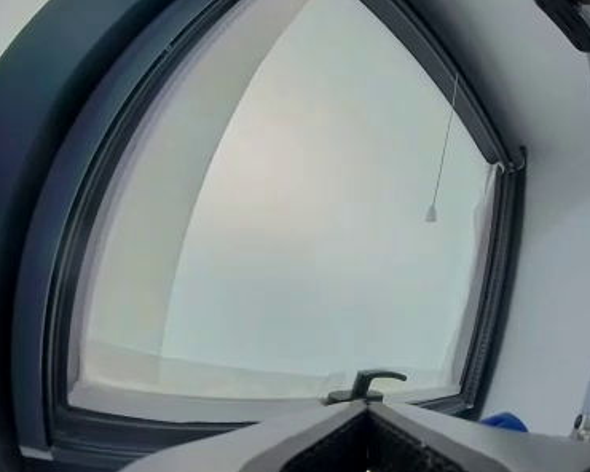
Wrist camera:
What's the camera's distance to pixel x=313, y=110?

approximately 349 mm

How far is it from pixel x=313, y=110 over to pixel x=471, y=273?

approximately 558 mm

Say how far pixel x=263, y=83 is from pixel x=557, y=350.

approximately 828 mm

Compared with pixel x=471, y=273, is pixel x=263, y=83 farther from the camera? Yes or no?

no

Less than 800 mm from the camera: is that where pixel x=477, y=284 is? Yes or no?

yes

